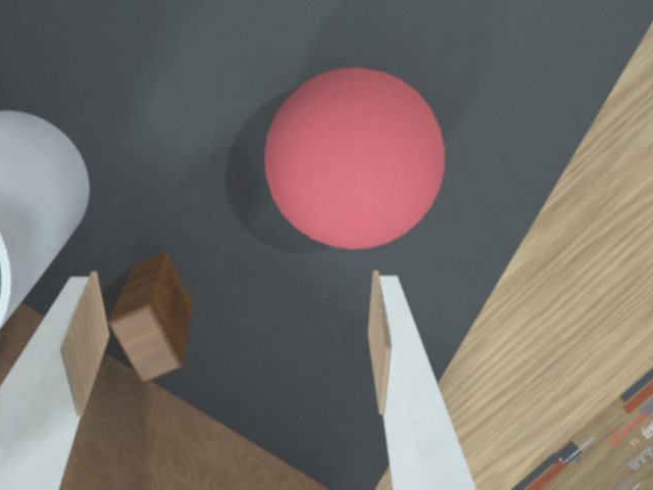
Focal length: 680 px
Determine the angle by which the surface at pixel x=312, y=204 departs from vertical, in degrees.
52
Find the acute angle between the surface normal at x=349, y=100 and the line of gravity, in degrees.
50
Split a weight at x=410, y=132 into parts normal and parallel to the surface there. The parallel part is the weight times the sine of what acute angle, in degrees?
37
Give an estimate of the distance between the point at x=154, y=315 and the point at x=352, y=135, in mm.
77
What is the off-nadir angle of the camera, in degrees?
18
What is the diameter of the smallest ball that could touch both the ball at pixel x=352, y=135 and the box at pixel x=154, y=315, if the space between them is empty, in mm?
45
